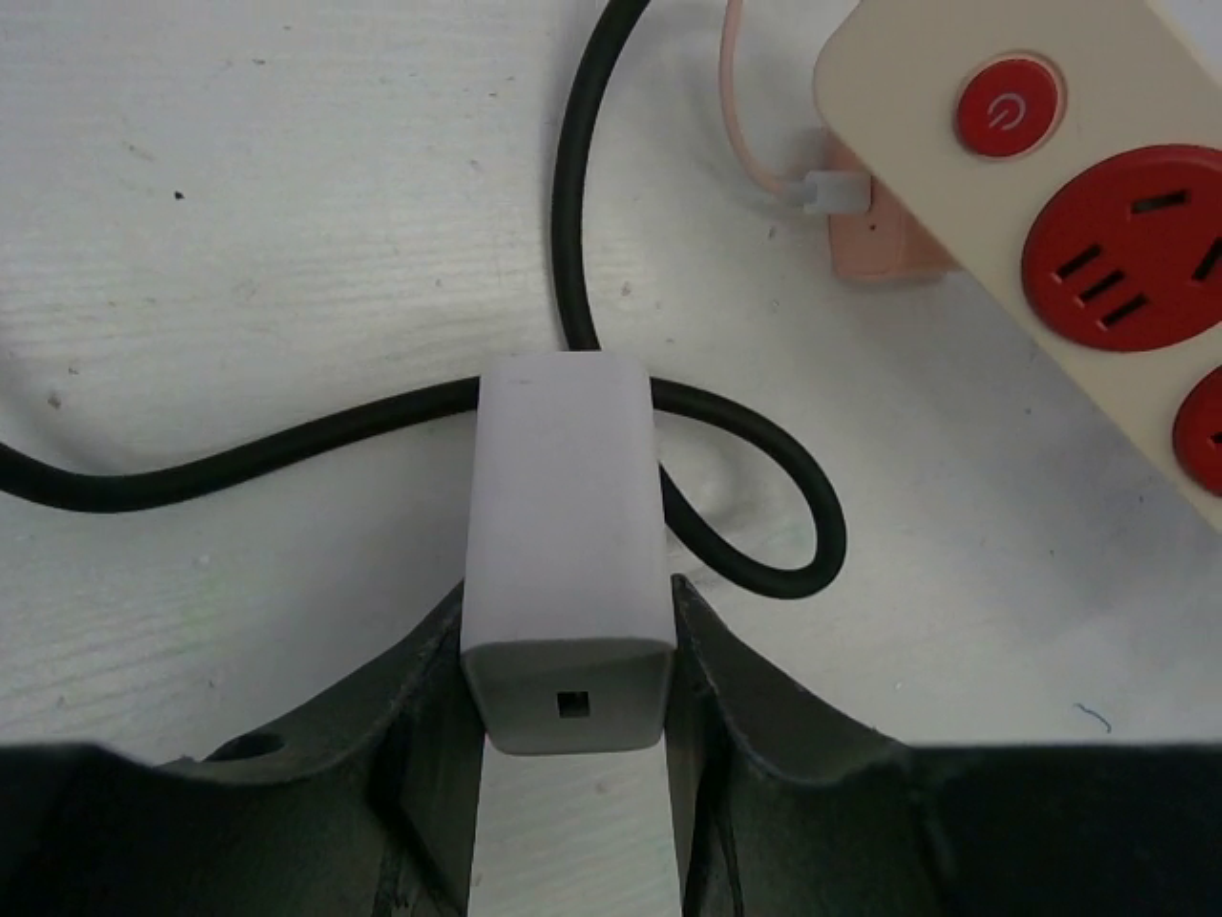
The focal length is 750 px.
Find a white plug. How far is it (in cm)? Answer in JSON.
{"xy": [566, 600], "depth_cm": 10.4}
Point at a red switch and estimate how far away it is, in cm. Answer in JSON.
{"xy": [1012, 100], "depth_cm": 12.4}
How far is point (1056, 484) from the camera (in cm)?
24.3
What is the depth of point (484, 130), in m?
0.163
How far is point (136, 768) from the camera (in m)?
0.039
